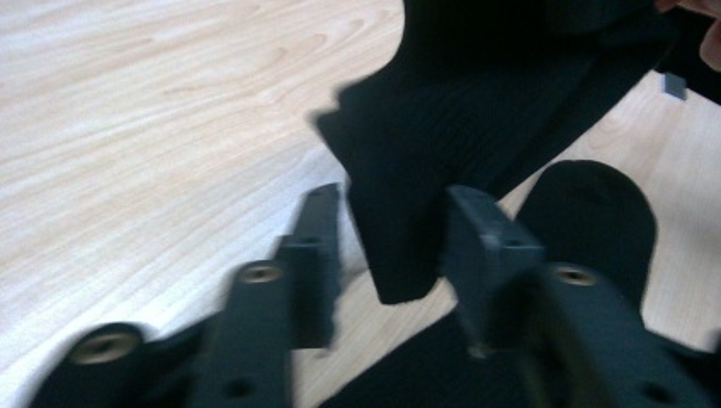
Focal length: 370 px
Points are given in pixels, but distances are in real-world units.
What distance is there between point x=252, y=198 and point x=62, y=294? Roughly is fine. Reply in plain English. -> The segment joining point x=252, y=198 and point x=62, y=294 has a length of 0.09 m.
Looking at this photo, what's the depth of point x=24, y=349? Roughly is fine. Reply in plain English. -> The z-distance from the camera to point x=24, y=349 is 0.14 m.
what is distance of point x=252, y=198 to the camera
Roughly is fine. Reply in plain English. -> Point x=252, y=198 appears at a camera distance of 0.20 m.
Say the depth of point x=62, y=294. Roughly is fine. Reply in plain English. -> The depth at point x=62, y=294 is 0.16 m.
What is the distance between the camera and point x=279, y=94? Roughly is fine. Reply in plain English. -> Point x=279, y=94 sits 0.26 m from the camera.
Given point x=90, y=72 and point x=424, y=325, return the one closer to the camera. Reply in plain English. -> Of point x=90, y=72 and point x=424, y=325, the lower depth value goes to point x=424, y=325.
